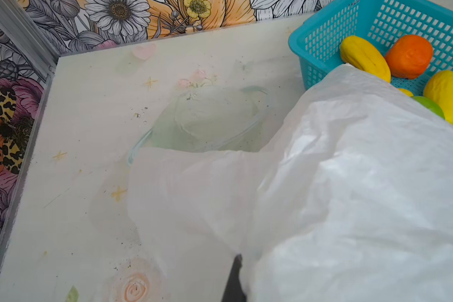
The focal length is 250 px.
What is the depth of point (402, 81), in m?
0.49
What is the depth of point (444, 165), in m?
0.09
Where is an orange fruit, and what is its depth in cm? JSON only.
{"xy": [410, 54], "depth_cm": 44.2}
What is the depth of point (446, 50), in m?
0.45
